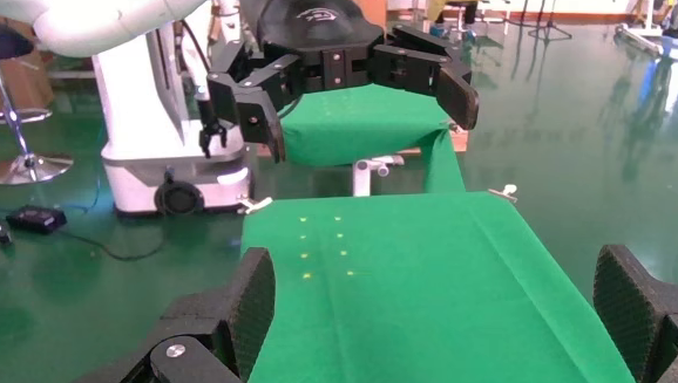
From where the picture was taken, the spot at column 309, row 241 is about 38.9 inches away.
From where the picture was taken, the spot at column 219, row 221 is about 83.8 inches away.
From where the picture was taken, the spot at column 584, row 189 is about 93.6 inches away.
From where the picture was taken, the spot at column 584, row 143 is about 110.9 inches away.
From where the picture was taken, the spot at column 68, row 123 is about 126.6 inches away.
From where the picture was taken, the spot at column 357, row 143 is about 59.8 inches away.
